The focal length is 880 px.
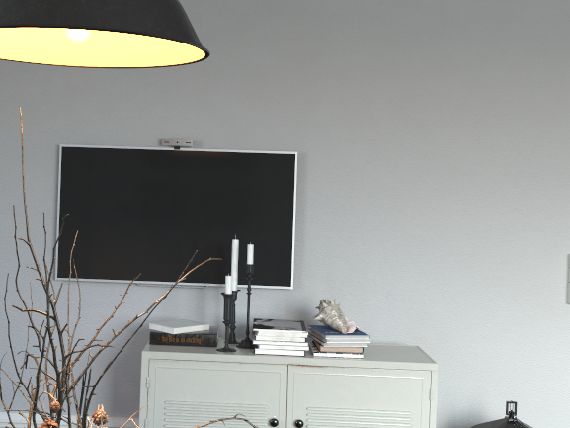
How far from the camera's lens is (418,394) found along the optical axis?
347 cm

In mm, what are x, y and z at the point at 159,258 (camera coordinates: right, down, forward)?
(-560, 198, 3883)

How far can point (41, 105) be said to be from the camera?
3.88 metres

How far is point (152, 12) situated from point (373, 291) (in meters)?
2.67

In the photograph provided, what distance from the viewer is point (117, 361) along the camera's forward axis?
393cm

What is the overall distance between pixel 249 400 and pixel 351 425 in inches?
15.9

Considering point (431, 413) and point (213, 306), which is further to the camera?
point (213, 306)

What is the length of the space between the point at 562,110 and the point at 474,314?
0.98 meters

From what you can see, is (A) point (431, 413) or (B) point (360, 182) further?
(B) point (360, 182)

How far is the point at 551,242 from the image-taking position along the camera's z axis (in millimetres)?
3998

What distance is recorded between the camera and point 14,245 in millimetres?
3891

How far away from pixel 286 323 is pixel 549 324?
1217 mm

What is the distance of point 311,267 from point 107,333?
3.17 ft

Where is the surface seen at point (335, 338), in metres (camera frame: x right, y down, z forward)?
(0.19, 0.49, 3.49)

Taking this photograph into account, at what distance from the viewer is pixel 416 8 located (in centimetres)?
394

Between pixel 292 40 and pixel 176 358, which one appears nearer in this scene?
pixel 176 358

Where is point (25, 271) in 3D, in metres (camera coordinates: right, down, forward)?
(-1.18, 0.26, 3.90)

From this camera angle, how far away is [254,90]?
12.8 ft

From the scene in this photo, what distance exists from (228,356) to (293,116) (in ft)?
3.74

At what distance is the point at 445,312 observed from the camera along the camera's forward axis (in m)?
3.99

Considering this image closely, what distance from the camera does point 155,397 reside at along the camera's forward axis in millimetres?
3420
